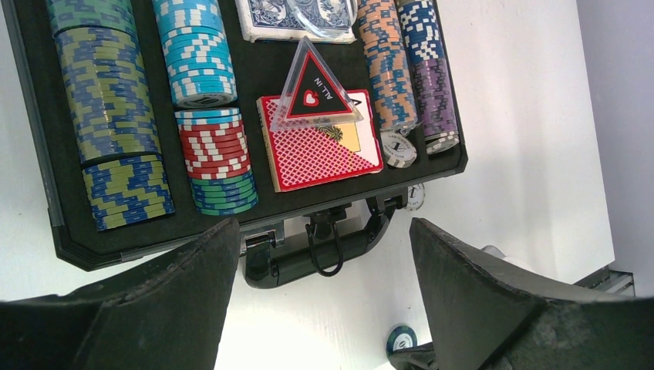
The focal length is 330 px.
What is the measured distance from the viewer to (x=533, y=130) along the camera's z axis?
50.2cm

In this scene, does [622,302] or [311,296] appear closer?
[622,302]

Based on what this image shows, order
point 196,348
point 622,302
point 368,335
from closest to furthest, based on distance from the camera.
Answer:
point 622,302 < point 196,348 < point 368,335

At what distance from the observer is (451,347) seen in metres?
0.102

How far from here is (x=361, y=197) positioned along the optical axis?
0.865ft

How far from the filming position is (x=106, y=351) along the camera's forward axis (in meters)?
0.060

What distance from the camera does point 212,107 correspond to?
0.223 metres

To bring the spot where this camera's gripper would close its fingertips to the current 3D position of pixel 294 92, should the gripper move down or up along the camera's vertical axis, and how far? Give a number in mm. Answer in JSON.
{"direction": "up", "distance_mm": 81}

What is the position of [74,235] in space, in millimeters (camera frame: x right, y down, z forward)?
(-133, 26, 171)

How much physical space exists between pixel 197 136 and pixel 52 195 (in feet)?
0.253

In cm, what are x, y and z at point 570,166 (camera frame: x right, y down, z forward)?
(40.7, -3.4, 55.3)

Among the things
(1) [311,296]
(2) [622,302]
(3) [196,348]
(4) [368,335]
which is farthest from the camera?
(4) [368,335]

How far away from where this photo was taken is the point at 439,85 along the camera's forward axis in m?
0.302

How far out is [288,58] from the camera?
0.241 m

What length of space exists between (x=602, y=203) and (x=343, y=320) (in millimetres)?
582

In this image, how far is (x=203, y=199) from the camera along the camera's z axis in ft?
0.650

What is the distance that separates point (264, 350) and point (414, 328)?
6.55 inches

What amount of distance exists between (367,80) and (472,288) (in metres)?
0.222

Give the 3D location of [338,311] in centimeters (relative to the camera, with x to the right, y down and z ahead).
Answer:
(0.9, 11.5, 30.5)

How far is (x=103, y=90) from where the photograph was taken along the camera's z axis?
169 millimetres

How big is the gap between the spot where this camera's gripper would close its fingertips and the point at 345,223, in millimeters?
163

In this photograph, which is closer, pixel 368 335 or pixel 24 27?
pixel 24 27

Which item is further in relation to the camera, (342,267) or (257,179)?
(342,267)

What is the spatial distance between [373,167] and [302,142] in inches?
2.50

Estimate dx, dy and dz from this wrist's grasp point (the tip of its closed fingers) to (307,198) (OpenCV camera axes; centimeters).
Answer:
(-1.4, -0.9, 9.0)

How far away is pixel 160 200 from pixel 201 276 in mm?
99

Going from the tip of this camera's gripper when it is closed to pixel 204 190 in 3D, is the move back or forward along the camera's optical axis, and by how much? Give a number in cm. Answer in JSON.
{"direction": "forward", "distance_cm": 4.8}
